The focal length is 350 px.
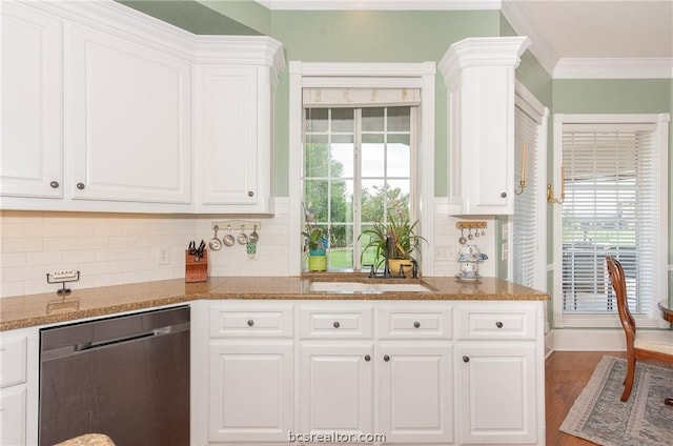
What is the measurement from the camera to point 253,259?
2.63m

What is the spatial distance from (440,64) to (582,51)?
1.80 meters

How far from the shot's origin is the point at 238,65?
230 cm

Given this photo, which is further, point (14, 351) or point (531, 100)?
point (531, 100)

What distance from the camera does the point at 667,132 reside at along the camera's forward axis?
11.7 ft

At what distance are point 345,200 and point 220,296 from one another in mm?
1320

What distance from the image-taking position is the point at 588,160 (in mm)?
3627

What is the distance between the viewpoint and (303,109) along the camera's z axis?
279 cm

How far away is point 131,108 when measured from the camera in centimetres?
200

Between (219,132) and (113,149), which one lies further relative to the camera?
(219,132)

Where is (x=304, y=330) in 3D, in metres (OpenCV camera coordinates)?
(-0.18, 0.60, 1.98)

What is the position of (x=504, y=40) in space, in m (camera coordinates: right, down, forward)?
(1.06, -1.15, 2.22)

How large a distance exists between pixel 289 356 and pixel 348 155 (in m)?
1.64

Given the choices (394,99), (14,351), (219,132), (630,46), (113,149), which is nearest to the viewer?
(14,351)

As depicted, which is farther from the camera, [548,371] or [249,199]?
[548,371]

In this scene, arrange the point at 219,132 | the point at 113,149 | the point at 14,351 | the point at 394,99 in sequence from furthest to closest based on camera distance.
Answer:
the point at 394,99 > the point at 219,132 > the point at 113,149 > the point at 14,351

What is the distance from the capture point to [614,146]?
3.62 meters

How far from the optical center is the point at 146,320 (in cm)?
175

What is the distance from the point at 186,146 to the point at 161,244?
0.71 m

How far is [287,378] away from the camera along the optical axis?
6.46 feet

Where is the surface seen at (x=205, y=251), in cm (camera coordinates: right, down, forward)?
(-89, 20, 240)

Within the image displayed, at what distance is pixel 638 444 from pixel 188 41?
372 centimetres

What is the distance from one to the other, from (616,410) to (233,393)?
8.71 ft
